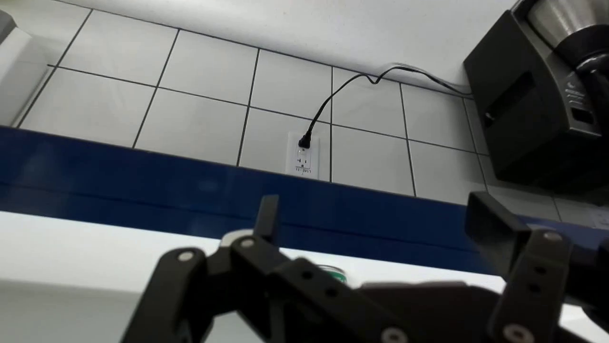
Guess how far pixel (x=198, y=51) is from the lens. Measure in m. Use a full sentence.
From the lens, pixel (x=198, y=51) is about 0.854 meters away.
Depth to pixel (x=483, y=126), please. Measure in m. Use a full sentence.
From the lens, pixel (x=483, y=126) is about 0.809 meters away.
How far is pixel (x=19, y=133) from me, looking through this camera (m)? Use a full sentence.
From where the picture was taken, pixel (x=19, y=133) is about 0.294 meters away.
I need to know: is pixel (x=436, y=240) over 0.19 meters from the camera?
Yes.
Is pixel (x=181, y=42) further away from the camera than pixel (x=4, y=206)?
Yes.
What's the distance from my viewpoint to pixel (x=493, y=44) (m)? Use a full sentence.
Seen from the camera, pixel (x=493, y=44) lies at a depth of 0.818 meters.
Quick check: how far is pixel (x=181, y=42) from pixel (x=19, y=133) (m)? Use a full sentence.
Going straight from pixel (x=181, y=42) to pixel (x=19, y=133) covers 0.633 meters.
